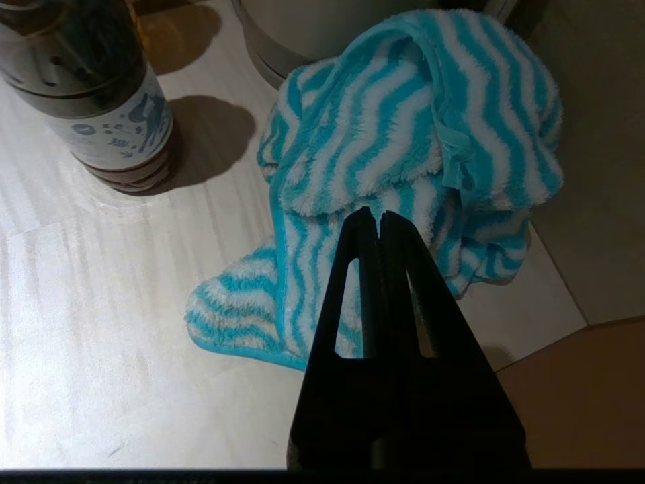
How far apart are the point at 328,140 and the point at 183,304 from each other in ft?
0.489

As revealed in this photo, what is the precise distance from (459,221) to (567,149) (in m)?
0.098

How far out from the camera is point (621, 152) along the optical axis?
226 millimetres

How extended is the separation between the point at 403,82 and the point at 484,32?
0.042m

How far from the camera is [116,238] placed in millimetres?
303

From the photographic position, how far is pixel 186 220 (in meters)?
0.309

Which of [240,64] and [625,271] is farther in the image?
[240,64]

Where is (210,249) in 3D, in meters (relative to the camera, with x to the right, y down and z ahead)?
(-0.077, 0.005, 0.304)

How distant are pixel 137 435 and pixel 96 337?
0.067 metres

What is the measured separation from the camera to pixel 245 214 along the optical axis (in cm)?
31.3

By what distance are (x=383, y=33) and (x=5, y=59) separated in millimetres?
164

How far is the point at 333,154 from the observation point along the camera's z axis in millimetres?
221

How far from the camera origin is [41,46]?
0.187m

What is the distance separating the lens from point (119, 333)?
28.3cm

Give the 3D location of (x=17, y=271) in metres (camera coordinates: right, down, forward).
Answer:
(-0.199, 0.019, 0.293)

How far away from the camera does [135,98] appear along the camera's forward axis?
0.773 ft

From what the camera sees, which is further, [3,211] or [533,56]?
[3,211]

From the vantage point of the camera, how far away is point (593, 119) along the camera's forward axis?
0.773 feet

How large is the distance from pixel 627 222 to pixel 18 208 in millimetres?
390

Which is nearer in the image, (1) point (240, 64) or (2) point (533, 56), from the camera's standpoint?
(2) point (533, 56)

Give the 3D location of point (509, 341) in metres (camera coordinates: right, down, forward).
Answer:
(0.131, 0.070, 0.295)
